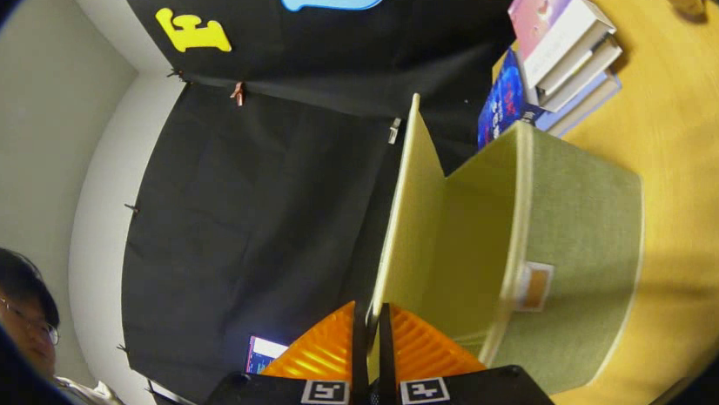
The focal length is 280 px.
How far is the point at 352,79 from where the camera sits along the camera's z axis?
3.255 feet

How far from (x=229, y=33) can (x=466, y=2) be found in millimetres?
825

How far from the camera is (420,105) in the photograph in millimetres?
997

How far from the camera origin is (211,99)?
1.309 m

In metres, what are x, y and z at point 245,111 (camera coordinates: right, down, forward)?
(-0.563, -0.499, 1.246)

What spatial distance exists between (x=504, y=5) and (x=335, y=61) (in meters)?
0.617

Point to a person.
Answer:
[19,305]

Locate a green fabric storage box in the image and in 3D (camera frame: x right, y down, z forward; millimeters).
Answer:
(575, 236), at (161, 32, 168)

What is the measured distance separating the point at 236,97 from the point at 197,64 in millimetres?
301

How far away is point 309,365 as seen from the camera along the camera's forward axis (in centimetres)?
8.3

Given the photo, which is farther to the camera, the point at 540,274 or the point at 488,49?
the point at 488,49

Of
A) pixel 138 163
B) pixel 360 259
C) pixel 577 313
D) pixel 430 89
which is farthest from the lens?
pixel 138 163

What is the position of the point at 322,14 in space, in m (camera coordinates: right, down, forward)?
(-0.115, -0.612, 0.644)

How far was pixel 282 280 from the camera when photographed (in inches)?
41.96

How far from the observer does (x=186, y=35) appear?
824 mm

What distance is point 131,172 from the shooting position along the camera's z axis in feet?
4.297

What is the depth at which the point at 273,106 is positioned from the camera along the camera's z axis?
1.219 m

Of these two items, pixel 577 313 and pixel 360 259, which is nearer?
pixel 577 313

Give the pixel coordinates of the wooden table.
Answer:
(707, 149)

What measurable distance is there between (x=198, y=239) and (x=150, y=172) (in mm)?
561
